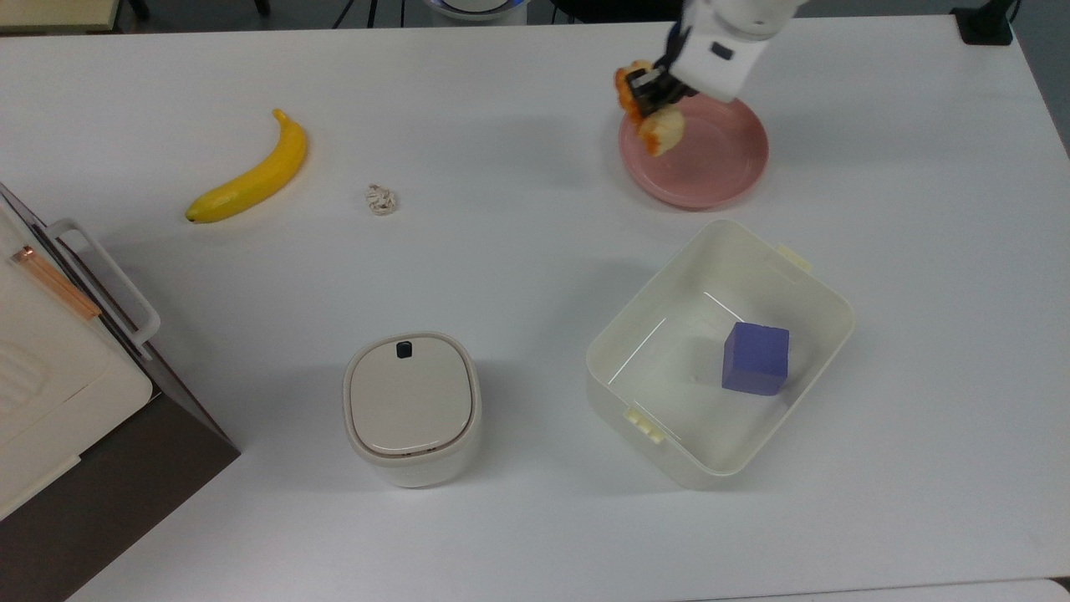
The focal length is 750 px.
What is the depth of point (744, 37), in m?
0.657
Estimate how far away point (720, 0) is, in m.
0.642
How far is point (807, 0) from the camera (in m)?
0.614
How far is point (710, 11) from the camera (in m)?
0.655
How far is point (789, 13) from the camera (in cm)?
64.0
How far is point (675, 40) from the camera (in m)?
0.727
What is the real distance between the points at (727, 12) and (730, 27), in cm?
1.4
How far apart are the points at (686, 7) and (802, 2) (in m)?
0.115
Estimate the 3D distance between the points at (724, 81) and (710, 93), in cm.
1.6
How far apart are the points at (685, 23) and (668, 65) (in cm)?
7.1
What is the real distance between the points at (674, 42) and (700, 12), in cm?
7.4
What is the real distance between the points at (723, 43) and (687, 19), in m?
0.040
